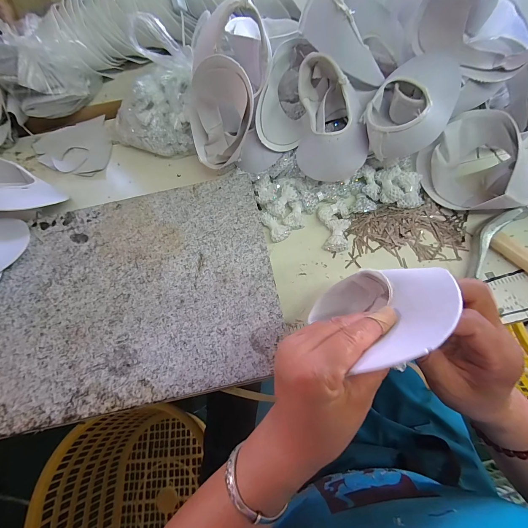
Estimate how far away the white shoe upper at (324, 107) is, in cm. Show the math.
Edges: (329, 56), (320, 181)
True size ≈ 17.8 cm
Size in the image = √((329 − 320)² + (181 − 56)²) = 125 px
Focal length ≈ 270 px
Depth = focal length × true size ÷ size in the image = 270 × 17.8 ÷ 125 = 38.4 cm
